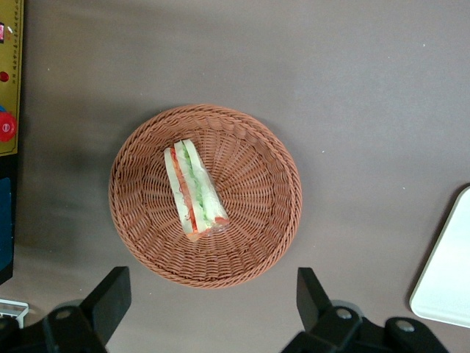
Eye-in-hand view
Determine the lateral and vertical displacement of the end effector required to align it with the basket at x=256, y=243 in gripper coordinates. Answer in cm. 4.7 to the right, 10.3 down
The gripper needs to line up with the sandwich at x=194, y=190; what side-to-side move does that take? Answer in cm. 4.6 to the left
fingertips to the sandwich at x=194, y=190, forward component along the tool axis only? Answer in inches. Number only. 9.2
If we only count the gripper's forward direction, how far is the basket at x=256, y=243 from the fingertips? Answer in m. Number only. 0.299
